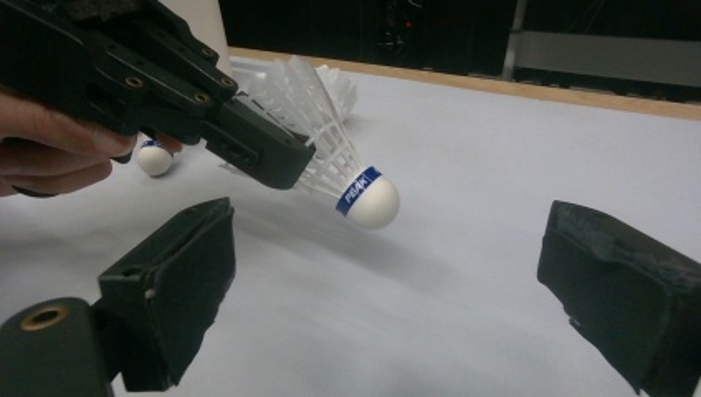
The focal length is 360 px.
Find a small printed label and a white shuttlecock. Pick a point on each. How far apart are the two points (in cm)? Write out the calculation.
Small printed label: at (371, 174), depth ≈ 15.5 cm
White shuttlecock: at (288, 91), depth ≈ 15.6 cm
Gap across the image ≈ 5.1 cm
Depth gap = 15.6 - 15.5 = 0.1 cm
Distance = √(gap across the image² + depth gap²) = √(5.1² + 0.1²) = 5.1 cm
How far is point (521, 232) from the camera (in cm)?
22.9
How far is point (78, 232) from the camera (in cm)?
25.0
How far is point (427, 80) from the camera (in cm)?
50.7
